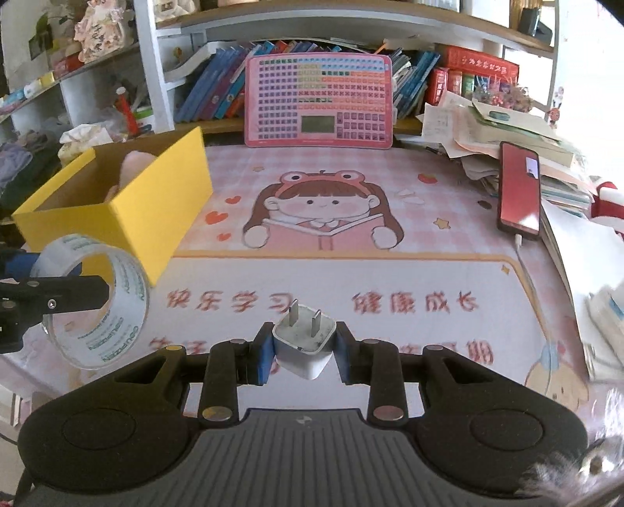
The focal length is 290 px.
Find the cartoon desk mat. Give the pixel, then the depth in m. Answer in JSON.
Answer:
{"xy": [323, 218], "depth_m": 0.387}

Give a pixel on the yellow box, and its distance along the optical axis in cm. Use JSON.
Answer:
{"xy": [155, 203], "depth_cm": 29.7}

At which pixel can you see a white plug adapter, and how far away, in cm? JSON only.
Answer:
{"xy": [304, 343], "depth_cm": 12.2}

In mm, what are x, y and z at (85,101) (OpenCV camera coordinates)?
(-730, -532, 667)

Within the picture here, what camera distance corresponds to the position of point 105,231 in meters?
0.25

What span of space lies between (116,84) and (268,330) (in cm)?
113.6

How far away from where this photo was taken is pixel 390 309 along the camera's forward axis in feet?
0.90

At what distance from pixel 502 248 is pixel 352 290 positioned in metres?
0.23

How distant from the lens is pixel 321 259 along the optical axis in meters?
0.33

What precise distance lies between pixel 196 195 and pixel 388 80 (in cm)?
45.2

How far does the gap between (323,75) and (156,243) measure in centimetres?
47.4

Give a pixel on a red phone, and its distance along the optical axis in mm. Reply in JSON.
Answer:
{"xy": [521, 191], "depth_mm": 337}

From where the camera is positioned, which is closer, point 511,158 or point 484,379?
point 484,379

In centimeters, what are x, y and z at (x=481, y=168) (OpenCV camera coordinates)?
(29.9, -15.3, 40.5)

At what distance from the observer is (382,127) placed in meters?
0.55

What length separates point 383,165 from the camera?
50.5 centimetres

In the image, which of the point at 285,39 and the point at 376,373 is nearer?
the point at 376,373

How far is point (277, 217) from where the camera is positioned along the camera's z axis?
0.39m

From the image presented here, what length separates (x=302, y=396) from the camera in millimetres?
215

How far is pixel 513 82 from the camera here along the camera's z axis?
0.48 meters

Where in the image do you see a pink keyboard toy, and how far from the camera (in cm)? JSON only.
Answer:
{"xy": [318, 103], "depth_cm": 54.4}

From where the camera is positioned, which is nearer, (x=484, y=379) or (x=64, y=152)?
(x=484, y=379)
